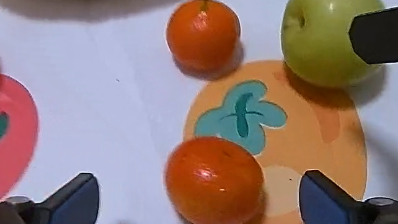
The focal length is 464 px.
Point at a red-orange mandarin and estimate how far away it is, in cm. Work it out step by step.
Position in the image: (214, 190)
Edges: (165, 184), (264, 184)
Size in pixels = 264 - 165 = 99 px
Real size ≈ 3.8 cm
Distance from the camera = focal length * real size / size in pixels = 464 * 3.8 / 99 = 17.8 cm
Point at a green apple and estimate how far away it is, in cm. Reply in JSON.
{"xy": [325, 31], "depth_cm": 20.3}
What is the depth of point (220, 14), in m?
0.227
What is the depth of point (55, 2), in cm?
27.5
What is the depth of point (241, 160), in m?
0.175
